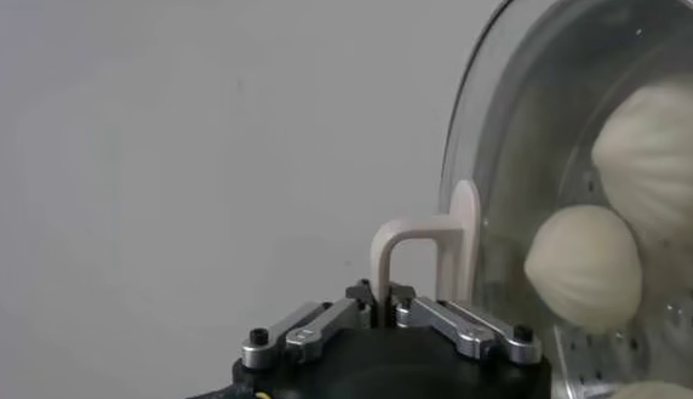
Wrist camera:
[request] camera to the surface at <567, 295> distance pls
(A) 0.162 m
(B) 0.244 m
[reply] (B)
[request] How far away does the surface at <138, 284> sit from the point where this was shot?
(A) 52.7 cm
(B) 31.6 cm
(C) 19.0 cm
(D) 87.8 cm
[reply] (A)
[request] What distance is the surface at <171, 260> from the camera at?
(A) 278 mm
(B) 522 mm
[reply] (B)
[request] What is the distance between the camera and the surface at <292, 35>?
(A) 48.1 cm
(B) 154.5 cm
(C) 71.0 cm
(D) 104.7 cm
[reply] (A)
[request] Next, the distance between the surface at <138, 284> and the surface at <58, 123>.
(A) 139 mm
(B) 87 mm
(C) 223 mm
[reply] (C)
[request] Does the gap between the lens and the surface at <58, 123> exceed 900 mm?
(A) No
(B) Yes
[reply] (A)
